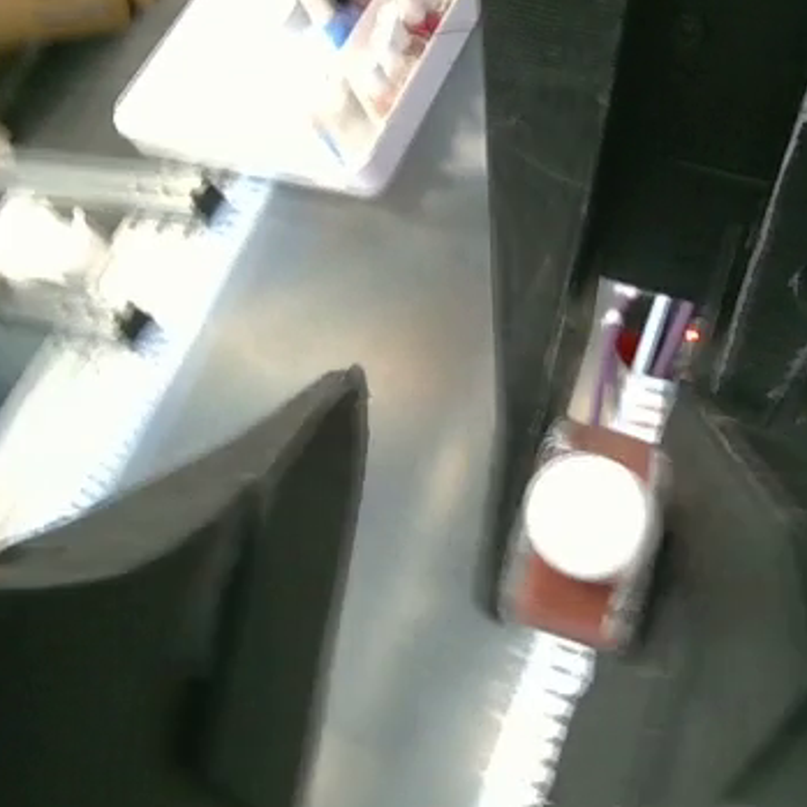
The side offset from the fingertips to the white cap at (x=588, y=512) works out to 0.5 inches to the right.
